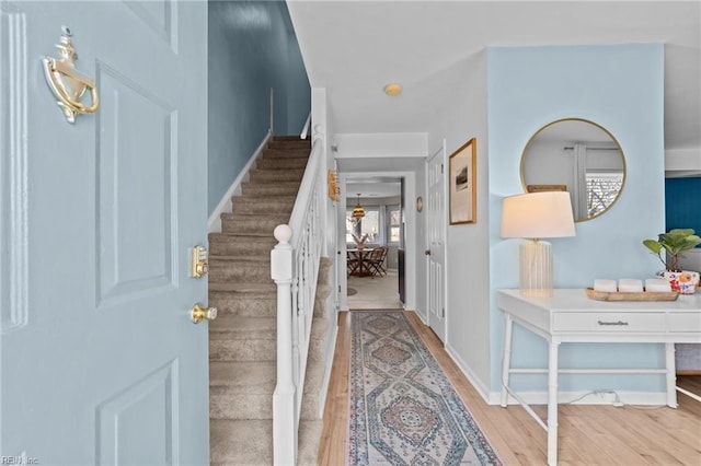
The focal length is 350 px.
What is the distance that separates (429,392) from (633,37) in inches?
105

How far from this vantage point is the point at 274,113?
15.9 ft

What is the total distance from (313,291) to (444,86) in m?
2.04

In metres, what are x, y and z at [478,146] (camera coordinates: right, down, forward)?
(0.93, -0.63, 2.57)

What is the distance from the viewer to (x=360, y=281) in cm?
845

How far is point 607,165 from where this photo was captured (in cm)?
234

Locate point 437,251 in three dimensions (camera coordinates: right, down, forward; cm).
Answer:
(95, 20, 385)

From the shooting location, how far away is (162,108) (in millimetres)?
792

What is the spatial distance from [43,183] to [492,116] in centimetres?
242

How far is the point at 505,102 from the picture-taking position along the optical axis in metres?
2.35

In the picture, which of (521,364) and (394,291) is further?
(394,291)

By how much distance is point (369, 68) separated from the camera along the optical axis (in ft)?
8.68

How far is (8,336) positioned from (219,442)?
1.43m

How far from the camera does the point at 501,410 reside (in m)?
2.19

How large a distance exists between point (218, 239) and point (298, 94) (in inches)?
175

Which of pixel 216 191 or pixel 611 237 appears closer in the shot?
pixel 611 237

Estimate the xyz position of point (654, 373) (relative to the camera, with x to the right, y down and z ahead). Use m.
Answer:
(1.89, 0.87, 2.19)

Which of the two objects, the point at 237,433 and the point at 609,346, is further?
the point at 609,346

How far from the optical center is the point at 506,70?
7.72 ft

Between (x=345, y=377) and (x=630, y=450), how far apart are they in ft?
5.62

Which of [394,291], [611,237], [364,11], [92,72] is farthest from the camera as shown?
[394,291]

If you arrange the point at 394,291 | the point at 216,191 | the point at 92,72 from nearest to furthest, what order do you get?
the point at 92,72
the point at 216,191
the point at 394,291

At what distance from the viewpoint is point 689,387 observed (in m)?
2.48
